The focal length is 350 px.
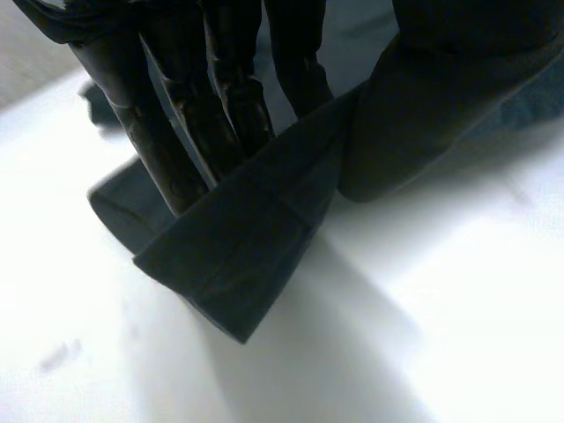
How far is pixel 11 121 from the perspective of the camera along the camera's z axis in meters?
0.527

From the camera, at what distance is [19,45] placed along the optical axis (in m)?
0.558

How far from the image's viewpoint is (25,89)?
58.9 centimetres

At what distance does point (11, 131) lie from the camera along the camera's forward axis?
508 millimetres

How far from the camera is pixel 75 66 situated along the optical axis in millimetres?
608

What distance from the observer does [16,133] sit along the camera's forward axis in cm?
50.1
